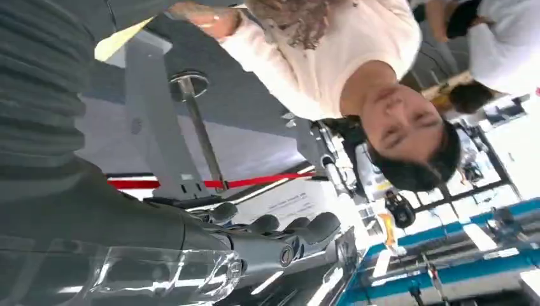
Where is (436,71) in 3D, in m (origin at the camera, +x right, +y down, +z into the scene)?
(1.315, -0.661, 2.162)

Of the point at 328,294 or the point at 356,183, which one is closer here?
the point at 356,183

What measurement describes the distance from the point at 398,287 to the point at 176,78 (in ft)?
13.223

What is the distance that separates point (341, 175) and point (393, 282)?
298.8 cm

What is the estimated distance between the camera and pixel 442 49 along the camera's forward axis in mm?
2196

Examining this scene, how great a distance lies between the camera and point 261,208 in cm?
801.6

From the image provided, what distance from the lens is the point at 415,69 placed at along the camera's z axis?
2223mm

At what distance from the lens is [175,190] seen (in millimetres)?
1308

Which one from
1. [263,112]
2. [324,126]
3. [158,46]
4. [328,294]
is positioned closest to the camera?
[158,46]

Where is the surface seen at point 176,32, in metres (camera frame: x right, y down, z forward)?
(-0.568, -0.745, 1.660)

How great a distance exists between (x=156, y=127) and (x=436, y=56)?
218.3cm

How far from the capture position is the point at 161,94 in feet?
5.066

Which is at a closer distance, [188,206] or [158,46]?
[188,206]

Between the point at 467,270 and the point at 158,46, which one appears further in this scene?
the point at 467,270

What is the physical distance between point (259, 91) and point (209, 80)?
0.631 meters

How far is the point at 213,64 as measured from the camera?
6.812ft

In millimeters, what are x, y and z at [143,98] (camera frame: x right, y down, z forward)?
(-663, -296, 1435)

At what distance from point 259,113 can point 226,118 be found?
424 mm

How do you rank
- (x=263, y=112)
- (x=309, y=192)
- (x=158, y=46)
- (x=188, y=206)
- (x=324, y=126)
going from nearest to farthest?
1. (x=188, y=206)
2. (x=158, y=46)
3. (x=324, y=126)
4. (x=263, y=112)
5. (x=309, y=192)

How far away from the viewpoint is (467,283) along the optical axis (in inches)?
131.97

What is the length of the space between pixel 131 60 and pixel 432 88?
2.120m

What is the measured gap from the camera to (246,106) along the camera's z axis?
295.8 cm

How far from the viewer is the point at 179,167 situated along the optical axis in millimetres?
1390
